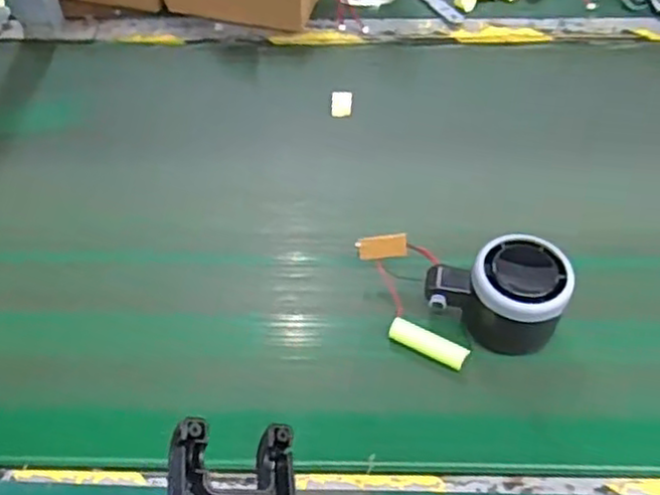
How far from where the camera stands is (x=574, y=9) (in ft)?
2.259

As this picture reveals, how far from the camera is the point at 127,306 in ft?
1.630

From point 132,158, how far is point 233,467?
0.282m

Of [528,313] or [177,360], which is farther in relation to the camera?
[177,360]

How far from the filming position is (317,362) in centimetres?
45.1

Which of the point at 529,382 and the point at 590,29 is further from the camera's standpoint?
the point at 590,29

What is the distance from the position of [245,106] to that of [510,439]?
1.133 ft

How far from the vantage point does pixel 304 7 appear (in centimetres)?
64.3

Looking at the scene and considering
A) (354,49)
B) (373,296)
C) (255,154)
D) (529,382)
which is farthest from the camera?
(354,49)

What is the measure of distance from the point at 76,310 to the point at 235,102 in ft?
0.734

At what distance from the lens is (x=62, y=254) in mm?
522

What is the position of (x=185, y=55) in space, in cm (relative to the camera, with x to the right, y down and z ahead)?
(-13.2, -17.5, 64.7)

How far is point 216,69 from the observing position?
2.073 feet

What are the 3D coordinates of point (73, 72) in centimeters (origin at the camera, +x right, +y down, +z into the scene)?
(-22.7, -15.5, 62.6)

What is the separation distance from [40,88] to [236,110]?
0.571ft

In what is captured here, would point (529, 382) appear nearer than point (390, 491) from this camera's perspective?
No

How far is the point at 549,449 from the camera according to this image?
40.7 centimetres

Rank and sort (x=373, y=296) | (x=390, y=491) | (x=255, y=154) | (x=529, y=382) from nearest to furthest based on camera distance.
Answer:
(x=390, y=491) → (x=529, y=382) → (x=373, y=296) → (x=255, y=154)

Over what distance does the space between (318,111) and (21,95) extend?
25.6cm

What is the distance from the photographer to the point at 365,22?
65.9cm

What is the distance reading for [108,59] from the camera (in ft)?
2.095

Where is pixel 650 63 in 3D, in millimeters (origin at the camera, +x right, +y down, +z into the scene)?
(281, -161, 630)

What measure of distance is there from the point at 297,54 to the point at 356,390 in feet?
1.119
